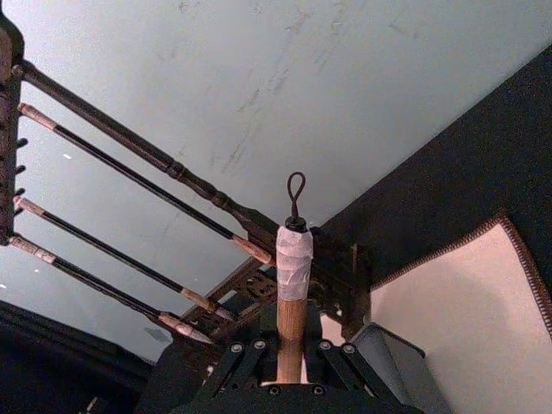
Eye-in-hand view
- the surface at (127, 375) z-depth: 100.4 cm
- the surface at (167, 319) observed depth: 41.6 cm
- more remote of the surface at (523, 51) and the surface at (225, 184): the surface at (225, 184)
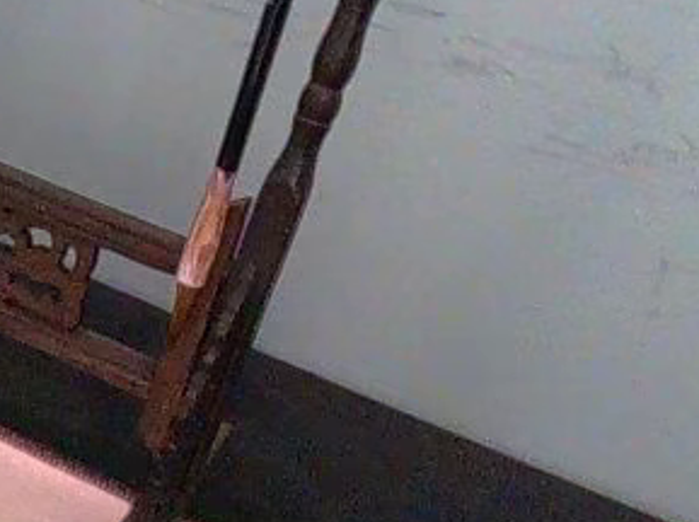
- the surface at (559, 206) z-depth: 44.4 cm
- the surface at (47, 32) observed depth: 46.2 cm
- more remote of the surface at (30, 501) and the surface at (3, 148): the surface at (3, 148)
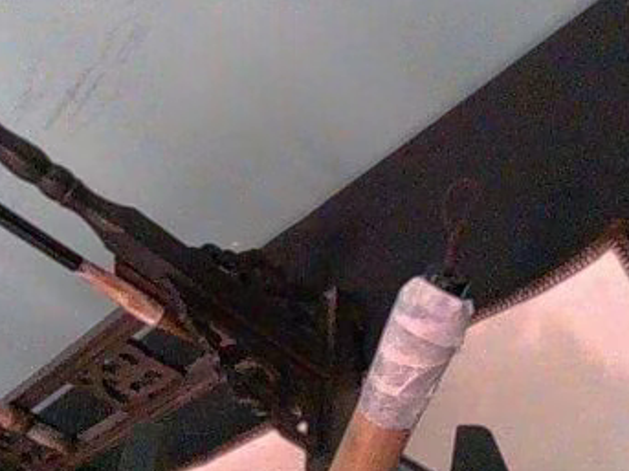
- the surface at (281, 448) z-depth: 34.8 cm
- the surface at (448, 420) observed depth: 28.0 cm
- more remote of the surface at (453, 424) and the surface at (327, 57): the surface at (327, 57)
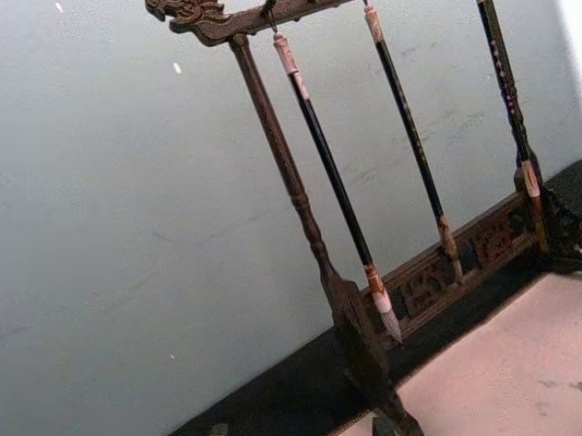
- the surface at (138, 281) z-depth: 39.6 cm
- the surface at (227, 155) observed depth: 39.7 cm
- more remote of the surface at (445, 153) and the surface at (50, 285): the surface at (445, 153)
